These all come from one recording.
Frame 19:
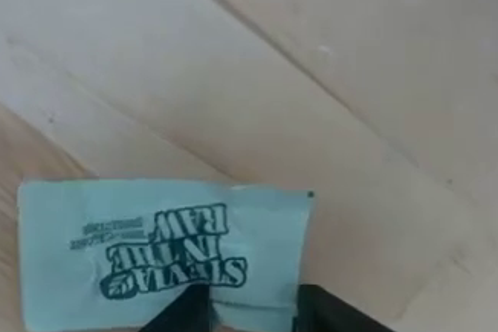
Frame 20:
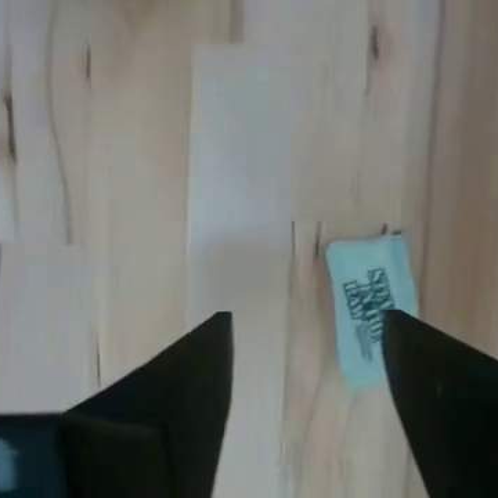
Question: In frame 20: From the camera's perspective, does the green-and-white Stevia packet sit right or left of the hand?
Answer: right

